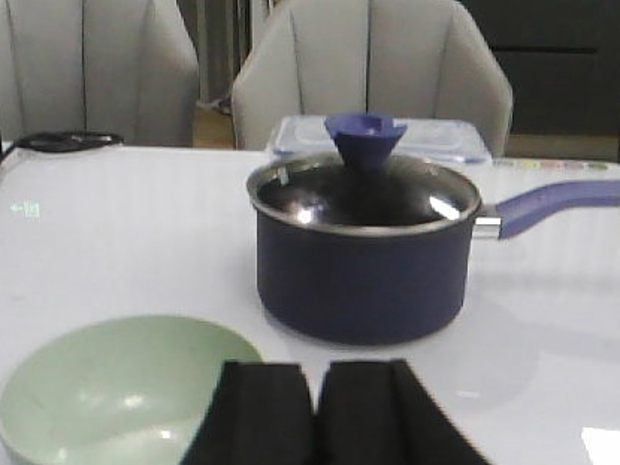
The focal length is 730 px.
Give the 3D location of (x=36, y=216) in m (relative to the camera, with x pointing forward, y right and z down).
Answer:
(0.715, -0.266, -0.016)

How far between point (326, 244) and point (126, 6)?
46.89 inches

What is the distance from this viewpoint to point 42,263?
2.042 feet

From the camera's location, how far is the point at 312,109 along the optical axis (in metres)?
1.359

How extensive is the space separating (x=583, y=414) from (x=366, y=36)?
1038 millimetres

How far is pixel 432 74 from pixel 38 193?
0.805 meters

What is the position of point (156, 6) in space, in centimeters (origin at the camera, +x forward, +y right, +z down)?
(148.7, -31.3, -45.8)

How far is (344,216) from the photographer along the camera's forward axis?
50.0 cm

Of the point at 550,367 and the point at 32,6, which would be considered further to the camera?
the point at 32,6

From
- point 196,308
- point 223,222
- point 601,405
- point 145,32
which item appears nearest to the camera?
point 601,405

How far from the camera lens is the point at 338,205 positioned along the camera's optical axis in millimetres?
511

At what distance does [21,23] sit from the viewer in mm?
1494

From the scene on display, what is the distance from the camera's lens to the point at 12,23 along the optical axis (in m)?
1.490

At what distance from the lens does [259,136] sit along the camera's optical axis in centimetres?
128.6

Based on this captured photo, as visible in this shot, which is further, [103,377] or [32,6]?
[32,6]

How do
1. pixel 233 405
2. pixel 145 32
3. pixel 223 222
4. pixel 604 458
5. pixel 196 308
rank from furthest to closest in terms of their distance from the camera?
pixel 145 32, pixel 223 222, pixel 196 308, pixel 604 458, pixel 233 405

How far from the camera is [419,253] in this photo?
0.486m

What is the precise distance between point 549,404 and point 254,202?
23.2 centimetres

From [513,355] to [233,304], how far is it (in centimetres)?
20.9

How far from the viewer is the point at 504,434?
43.4 centimetres

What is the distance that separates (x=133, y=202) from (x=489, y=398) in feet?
1.421

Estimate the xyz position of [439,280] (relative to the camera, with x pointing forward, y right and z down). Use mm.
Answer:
(508, 89, 33)

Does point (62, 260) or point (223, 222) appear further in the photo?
point (223, 222)
